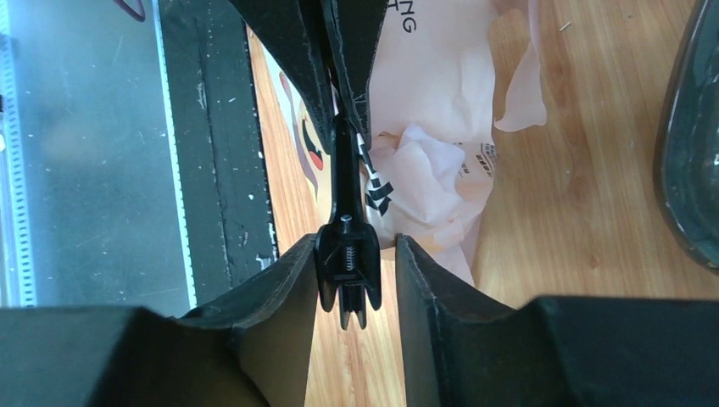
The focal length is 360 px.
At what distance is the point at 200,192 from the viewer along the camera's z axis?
1.312 feet

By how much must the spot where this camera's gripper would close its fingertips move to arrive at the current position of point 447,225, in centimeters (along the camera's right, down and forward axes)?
(4.9, -0.7, 2.4)

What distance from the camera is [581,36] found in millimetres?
250

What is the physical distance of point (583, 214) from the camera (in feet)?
0.817

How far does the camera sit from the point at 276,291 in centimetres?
9.0

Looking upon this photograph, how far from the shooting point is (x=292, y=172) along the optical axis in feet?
1.160

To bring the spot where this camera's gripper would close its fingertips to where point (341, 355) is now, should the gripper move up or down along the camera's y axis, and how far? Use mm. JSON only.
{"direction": "down", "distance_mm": 122}

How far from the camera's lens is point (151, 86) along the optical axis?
0.436 metres

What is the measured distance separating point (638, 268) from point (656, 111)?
0.335 feet

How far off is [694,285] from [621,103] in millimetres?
123

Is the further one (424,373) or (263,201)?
(263,201)

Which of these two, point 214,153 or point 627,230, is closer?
point 627,230

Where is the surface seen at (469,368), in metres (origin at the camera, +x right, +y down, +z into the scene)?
(0.017, 0.025, 0.054)

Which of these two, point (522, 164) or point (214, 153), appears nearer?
point (522, 164)

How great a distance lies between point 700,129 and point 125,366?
23.3 cm

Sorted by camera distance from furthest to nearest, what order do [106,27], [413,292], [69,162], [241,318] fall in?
[69,162], [106,27], [413,292], [241,318]

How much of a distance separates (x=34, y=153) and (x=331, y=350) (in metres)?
0.559

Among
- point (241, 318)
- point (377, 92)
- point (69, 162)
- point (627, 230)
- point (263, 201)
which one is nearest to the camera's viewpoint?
point (241, 318)

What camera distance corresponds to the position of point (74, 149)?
1.661 ft

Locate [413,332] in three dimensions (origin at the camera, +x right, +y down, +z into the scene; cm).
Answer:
(1.5, 3.5, 9.7)

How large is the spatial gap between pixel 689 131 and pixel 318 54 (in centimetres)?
18.4

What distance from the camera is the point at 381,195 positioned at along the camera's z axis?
141mm

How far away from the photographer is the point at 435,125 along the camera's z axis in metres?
0.169

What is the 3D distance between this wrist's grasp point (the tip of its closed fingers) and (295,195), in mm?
211

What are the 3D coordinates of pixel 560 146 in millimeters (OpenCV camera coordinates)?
(144, -39, 255)

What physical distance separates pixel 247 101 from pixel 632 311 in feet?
1.268

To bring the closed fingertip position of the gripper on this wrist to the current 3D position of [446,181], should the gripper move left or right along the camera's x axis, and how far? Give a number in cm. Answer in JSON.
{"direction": "right", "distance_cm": 4.6}
